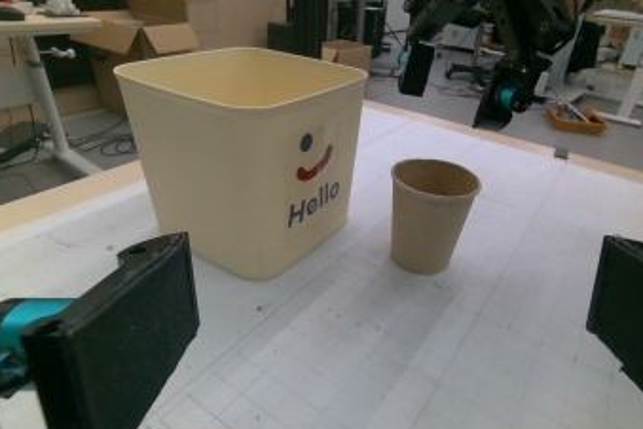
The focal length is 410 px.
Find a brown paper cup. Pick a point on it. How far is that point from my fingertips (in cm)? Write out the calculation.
Where the fingertips would meet: at (386, 255), depth ≈ 11.4 cm
Brown paper cup: at (433, 217), depth ≈ 32.4 cm
Ahead = object depth - fingertip depth = 32.4 - 11.4 = 21.0 cm
Right of the fingertips ≈ 5.5 cm
Down from the fingertips ≈ -1.6 cm
Straight-line distance = √(ahead² + right² + down²) = √(21.0² + 5.5² + (-1.6)²) = 21.8 cm
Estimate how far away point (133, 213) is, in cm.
41.0
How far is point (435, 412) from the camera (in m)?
0.251
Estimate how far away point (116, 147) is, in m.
2.036
